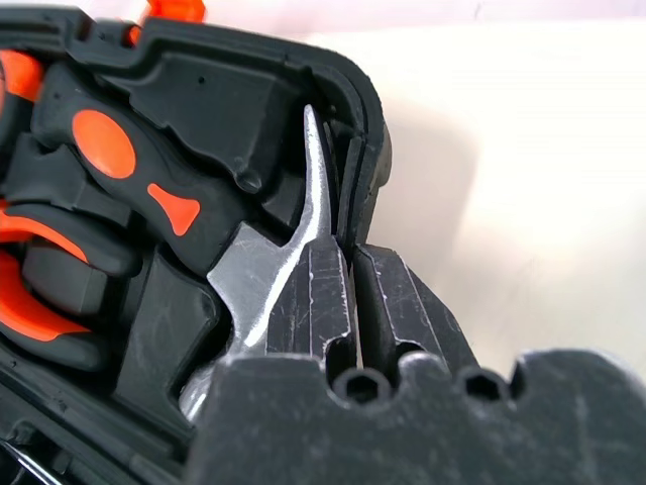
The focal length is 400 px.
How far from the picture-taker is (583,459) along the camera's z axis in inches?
1.59

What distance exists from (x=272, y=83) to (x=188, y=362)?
0.092 meters

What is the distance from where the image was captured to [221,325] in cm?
12.7

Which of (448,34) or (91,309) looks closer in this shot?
(91,309)

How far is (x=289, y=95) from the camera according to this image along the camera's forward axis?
0.120 m

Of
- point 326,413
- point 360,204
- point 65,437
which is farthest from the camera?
point 65,437

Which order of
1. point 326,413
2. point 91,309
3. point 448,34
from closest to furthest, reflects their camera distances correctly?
point 326,413 → point 91,309 → point 448,34

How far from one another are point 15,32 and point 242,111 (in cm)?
13.4

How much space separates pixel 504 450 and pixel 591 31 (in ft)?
0.674

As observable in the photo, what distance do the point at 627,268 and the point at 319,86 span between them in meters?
0.124

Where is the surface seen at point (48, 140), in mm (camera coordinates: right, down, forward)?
(-115, -42, 169)

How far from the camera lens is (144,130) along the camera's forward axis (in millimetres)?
149

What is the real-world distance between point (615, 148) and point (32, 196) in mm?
240

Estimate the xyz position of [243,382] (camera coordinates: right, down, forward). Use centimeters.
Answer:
(-1.0, 1.8, 5.1)

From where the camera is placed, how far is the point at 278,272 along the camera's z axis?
0.115 metres

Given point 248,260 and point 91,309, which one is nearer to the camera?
point 248,260

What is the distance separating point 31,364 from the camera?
16.7 centimetres

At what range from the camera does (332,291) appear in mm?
74

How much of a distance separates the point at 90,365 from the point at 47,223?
61mm

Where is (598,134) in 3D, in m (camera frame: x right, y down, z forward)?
(0.112, -0.042, 0.158)

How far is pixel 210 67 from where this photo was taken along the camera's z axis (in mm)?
127

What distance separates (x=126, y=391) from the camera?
14.0 centimetres
